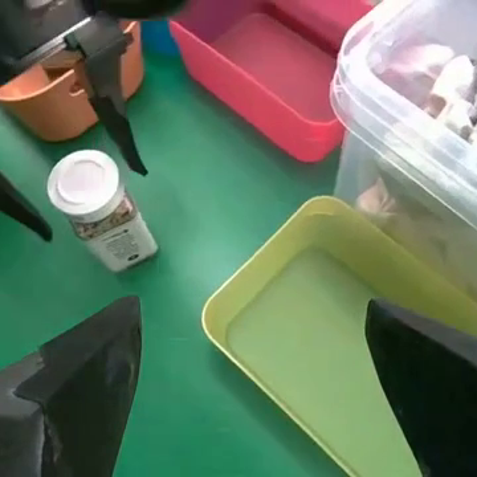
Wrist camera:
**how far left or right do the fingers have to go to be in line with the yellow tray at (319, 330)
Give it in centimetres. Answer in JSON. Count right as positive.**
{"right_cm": 6.5}

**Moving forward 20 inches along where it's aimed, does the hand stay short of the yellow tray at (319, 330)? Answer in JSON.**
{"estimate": false}

